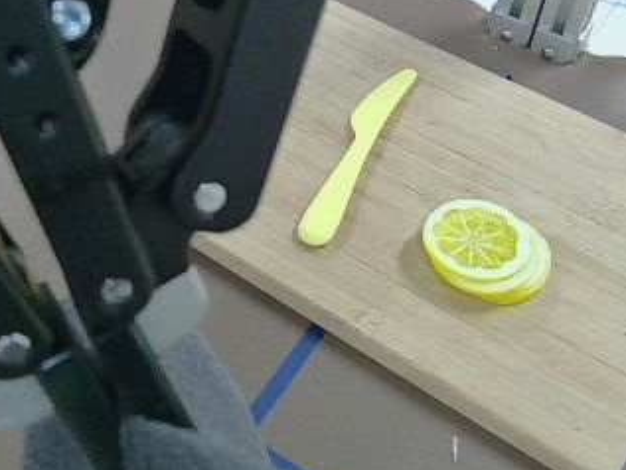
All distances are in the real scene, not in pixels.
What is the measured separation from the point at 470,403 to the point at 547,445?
0.137 feet

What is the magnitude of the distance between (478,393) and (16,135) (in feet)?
1.302

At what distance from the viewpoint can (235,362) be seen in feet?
1.651

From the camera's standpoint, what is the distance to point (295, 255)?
533 millimetres

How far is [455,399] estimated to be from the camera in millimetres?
490

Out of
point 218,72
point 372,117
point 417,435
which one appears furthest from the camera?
point 372,117

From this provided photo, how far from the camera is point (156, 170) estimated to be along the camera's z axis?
142 mm

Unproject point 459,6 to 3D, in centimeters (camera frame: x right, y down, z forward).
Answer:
(11.2, -17.6, 71.0)

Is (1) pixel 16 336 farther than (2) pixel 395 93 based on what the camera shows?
No

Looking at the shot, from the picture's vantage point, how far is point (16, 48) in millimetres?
117

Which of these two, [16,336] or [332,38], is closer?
[16,336]

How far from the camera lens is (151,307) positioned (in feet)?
0.499

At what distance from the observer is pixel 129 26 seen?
679 mm

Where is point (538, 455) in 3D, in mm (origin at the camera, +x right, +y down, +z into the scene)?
(113, 111, 476)

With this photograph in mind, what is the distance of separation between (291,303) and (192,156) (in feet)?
1.270

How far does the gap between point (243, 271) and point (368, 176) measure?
10.4 cm

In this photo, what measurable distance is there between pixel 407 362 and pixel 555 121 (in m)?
0.219

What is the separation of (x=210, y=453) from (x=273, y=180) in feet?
1.355

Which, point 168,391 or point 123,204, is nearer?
point 123,204

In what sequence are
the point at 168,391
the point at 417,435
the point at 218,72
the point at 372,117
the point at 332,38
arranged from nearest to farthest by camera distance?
the point at 218,72 < the point at 168,391 < the point at 417,435 < the point at 372,117 < the point at 332,38

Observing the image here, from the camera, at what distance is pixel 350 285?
0.522m

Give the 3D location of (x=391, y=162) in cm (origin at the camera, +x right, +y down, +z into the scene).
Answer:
(5.0, -4.6, 58.4)

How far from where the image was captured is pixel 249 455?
166mm
